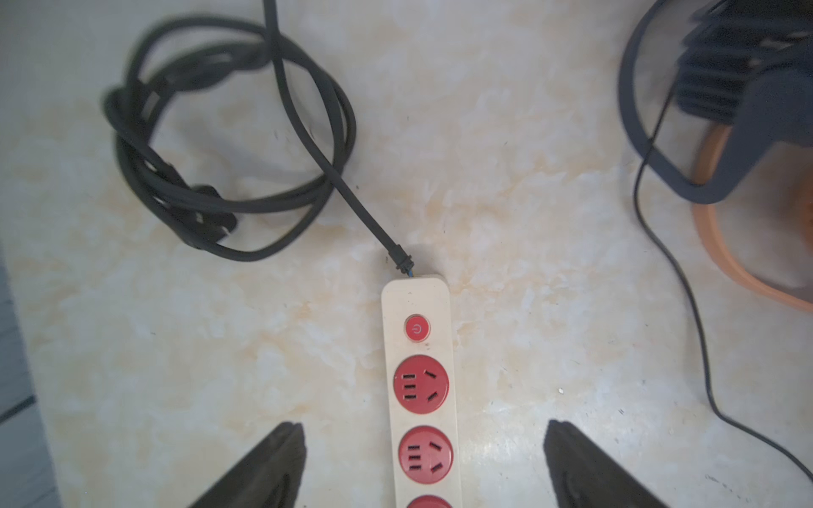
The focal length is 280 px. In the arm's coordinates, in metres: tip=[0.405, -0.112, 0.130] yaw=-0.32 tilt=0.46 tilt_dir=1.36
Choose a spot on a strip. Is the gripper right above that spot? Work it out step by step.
Strip: pixel (420, 396)
Spot straight below the gripper: (422, 348)
Offset right in the picture ≈ -0.002 m
Offset up in the picture ≈ -0.029 m
Picture right, in the arm's axes = (cos(yaw), sin(yaw)) = (cos(-0.32), sin(-0.32)) = (0.949, -0.315)
Picture up, in the arm's axes = (-sin(yaw), cos(yaw)) = (0.315, 0.949)
Move = offset right * picture right + offset up * picture up = -0.002 * (0.949, -0.315) + (-0.029) * (0.315, 0.949) = (-0.011, -0.027) m
New position = tip + move = (0.405, -0.112) + (-0.011, -0.027) = (0.394, -0.139) m
Length of the move = sqrt((-0.011)^2 + (-0.027)^2) = 0.029 m
Lined up (within 0.02 m)? 0.029 >= 0.02, so no
